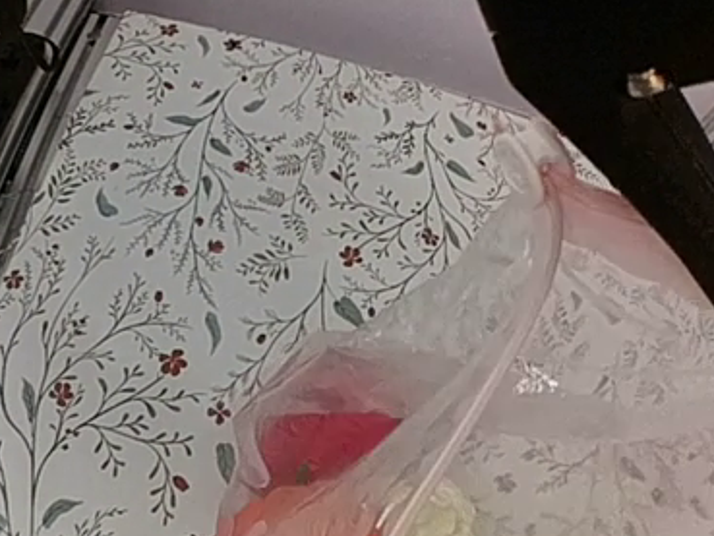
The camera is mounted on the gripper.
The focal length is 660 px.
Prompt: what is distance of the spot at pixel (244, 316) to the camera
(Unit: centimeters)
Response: About 45.9 centimeters.

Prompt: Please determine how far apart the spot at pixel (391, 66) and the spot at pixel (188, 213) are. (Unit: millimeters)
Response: About 330 millimeters.

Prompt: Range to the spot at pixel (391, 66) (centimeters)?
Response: About 70.8 centimeters.

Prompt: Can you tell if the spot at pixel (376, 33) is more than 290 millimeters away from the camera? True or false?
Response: True.

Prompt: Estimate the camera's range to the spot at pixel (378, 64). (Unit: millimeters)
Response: About 709 millimeters.

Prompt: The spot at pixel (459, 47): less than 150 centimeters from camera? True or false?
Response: True.

